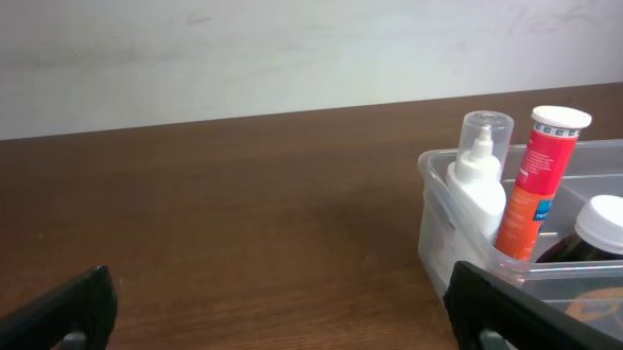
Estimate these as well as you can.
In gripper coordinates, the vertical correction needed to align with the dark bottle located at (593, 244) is 5.8 cm down.
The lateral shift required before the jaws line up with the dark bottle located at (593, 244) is 17.8 cm right.
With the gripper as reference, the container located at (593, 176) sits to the right.
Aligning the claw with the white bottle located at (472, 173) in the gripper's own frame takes 13.5 cm right and 4.5 cm down.
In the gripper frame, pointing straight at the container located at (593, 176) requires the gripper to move down.
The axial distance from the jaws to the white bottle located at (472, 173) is 14.6 cm.
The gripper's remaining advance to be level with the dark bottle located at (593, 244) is 8.4 cm.
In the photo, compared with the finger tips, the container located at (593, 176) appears higher.
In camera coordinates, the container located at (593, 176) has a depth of 31.4 cm.
